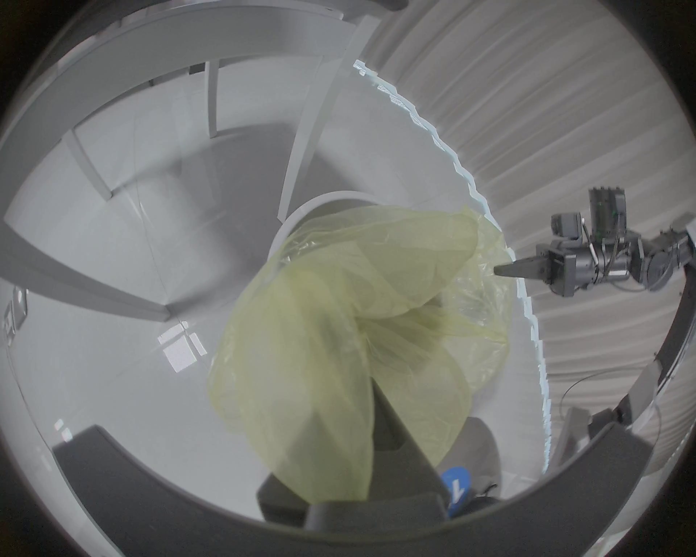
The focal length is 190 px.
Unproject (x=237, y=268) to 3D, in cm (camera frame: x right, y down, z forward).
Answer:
(-23.4, -2.4, 35.8)

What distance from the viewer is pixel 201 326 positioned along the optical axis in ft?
0.99

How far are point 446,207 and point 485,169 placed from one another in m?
0.55

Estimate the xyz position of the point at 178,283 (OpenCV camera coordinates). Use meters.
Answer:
(-0.342, 0.008, 0.297)

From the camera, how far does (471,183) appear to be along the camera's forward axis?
3.280 feet

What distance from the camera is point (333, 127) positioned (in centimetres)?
59.8

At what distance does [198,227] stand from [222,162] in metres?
0.20

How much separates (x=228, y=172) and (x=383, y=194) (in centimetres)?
47.8

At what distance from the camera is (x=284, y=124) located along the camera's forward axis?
502 mm

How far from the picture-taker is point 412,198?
2.206 ft

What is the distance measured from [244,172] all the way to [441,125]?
49.18 inches

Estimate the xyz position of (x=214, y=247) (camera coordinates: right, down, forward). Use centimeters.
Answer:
(-28.5, -6.8, 34.5)

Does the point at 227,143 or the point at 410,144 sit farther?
the point at 410,144

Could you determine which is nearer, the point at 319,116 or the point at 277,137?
the point at 319,116

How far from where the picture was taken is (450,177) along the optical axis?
0.90 meters

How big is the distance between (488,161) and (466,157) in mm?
138

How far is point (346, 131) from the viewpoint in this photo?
62.1 centimetres

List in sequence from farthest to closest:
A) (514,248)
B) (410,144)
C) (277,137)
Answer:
(514,248) > (410,144) > (277,137)

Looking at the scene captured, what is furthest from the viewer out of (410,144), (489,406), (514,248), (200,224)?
(514,248)

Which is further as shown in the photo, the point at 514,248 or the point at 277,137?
the point at 514,248

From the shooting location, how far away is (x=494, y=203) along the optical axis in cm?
95.2

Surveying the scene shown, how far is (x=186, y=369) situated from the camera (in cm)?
26.7

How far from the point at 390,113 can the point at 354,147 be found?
0.56 metres
